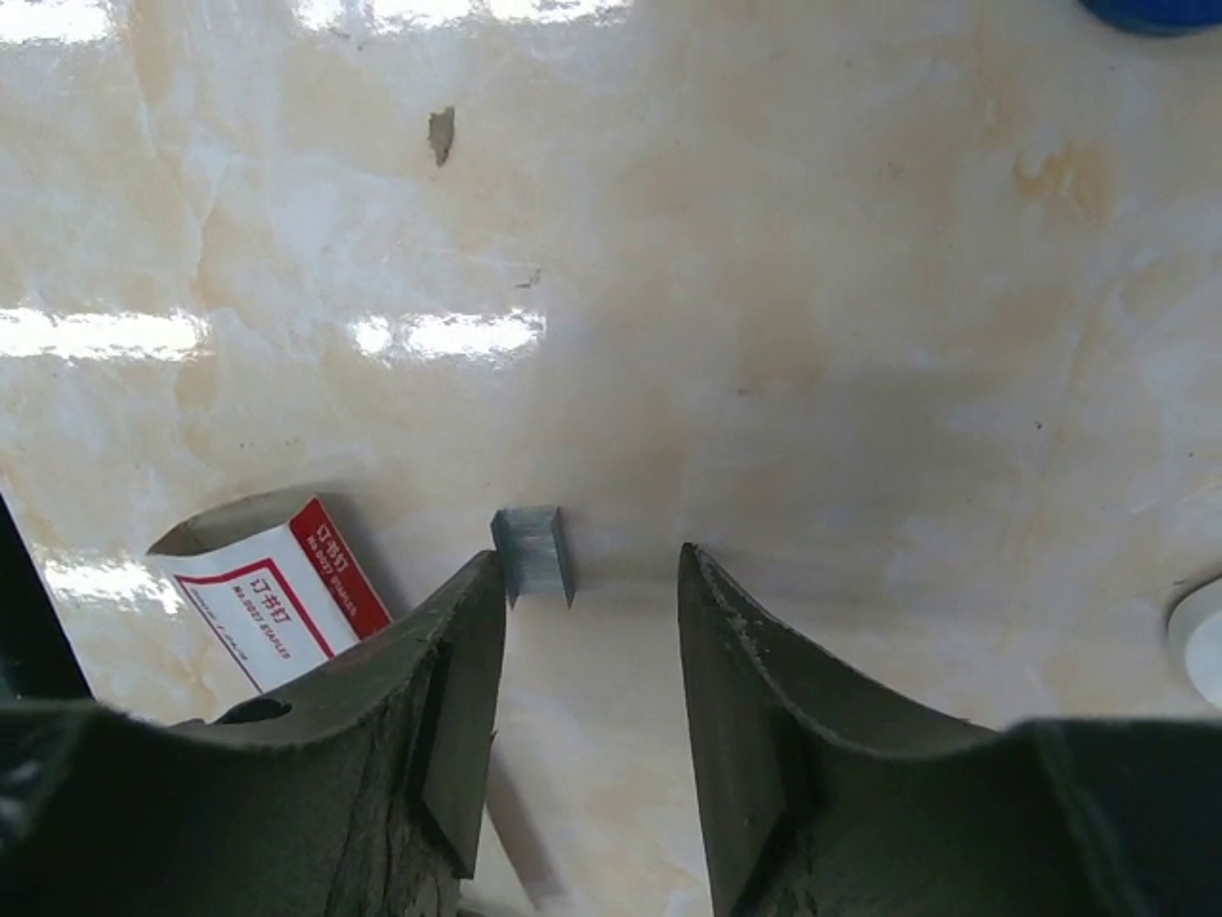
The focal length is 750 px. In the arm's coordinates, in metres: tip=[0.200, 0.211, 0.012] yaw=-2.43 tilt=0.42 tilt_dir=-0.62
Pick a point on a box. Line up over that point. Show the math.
Box: at (264, 568)
Spot straight below the gripper: (594, 554)
Offset right in the image ≈ -0.060 m
Offset up in the image ≈ 0.004 m
Image right, in the arm's axes = (cos(yaw), sin(yaw)) = (cos(-2.43), sin(-2.43)) = (-0.757, -0.653)
Image up, in the arm's axes = (-sin(yaw), cos(yaw)) = (0.653, -0.757)
Move = offset right × image right + offset up × image up = -0.060 × (-0.757, -0.653) + 0.004 × (0.653, -0.757) = (0.048, 0.036) m
Target = tip + move = (0.200, 0.211) + (0.048, 0.036) = (0.248, 0.247) m
Distance to move = √(0.048² + 0.036²) = 0.060 m
Lined up before moving (within 0.02 m)? 0.060 ≥ 0.02, so no
